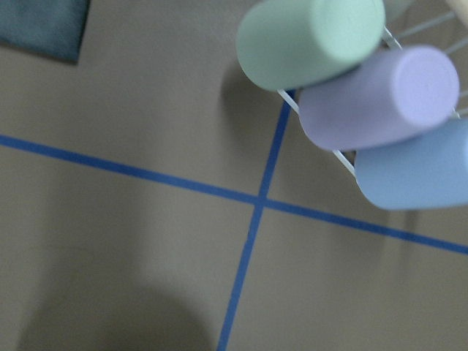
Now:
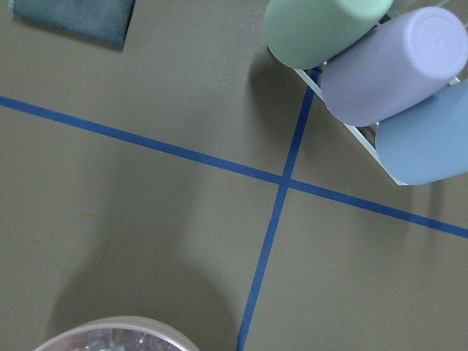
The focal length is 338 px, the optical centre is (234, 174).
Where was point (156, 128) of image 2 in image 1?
[120, 149]
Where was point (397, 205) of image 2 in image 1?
[373, 221]
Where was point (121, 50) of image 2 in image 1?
[75, 63]
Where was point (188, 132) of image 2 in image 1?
[155, 153]
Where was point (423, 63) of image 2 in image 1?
[409, 111]
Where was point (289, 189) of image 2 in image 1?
[265, 208]
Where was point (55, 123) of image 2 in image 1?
[4, 148]
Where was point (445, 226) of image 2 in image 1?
[419, 238]
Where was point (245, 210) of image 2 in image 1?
[219, 233]
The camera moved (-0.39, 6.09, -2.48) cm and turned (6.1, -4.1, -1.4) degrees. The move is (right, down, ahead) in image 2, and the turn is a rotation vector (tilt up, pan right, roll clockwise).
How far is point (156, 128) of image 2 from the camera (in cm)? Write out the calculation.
In image 1: (120, 149)
Lens distortion: small
With the camera's turn undone = (120, 149) rotated by (-6.1, 4.1, 1.4) degrees = (147, 183)
Disparity in y = 183 - 128 = 55 px
Pixels from centre = 183 - 174 = 9 px
Depth = (focal length * move down - pixels from centre * move ahead) / disparity = (338 * 6.09 - 9 * (-2.48)) / 55 = (2058.42 - (-22.32)) / 55 = 2080.74 / 55 = 37.8 cm
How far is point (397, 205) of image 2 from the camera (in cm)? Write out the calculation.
In image 1: (373, 221)
Lens distortion: small
With the camera's turn undone = (373, 221) rotated by (-6.1, 4.1, 1.4) degrees = (404, 265)
Disparity in y = 265 - 205 = 60 px
Pixels from centre = 265 - 174 = 91 px
Depth = (focal length * move down - pixels from centre * move ahead) / disparity = (338 * 6.09 - 91 * (-2.48)) / 60 = (2058.42 - (-225.68)) / 60 = 2284.1 / 60 = 38.1 cm
